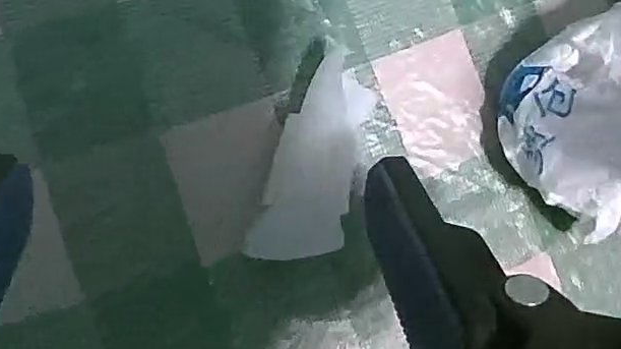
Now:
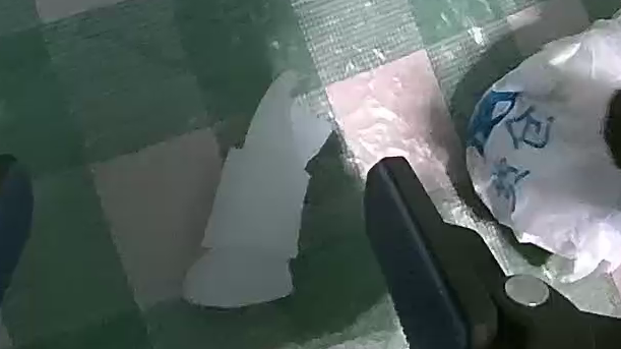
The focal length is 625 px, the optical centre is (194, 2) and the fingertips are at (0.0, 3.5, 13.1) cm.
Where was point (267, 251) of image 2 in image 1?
[321, 209]
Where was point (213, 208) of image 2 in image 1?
[272, 170]
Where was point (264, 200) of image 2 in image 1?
[318, 163]
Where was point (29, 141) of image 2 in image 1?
[104, 109]
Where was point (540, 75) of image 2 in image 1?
[563, 52]
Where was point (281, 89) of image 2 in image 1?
[332, 62]
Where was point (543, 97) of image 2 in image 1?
[566, 71]
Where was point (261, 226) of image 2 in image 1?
[316, 186]
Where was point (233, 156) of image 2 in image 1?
[291, 122]
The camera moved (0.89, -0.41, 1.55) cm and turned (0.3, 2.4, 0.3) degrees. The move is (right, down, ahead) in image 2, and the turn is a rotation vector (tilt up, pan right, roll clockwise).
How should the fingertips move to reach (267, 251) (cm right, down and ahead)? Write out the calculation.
In image 1: (321, 209)
Lens distortion: too large to triangulate
Depth by eye ≈ 12.6 cm
Right of the camera ≈ 1.6 cm
Down from the camera ≈ 5.4 cm
Offset = (right, down, depth) - fingertips = (1.6, 5.4, 12.6) - (0.0, 3.5, 13.1) = (1.6, 1.9, -0.5) cm
Between the fingers? maybe
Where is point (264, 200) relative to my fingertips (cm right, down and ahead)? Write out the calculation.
In image 1: (318, 163)
Lens distortion: too large to triangulate
Depth by eye ≈ 13.0 cm
Right of the camera ≈ 1.5 cm
Down from the camera ≈ 4.3 cm
Offset = (right, down, depth) - fingertips = (1.5, 4.3, 13.0) - (0.0, 3.5, 13.1) = (1.5, 0.8, -0.1) cm
Between the fingers? yes
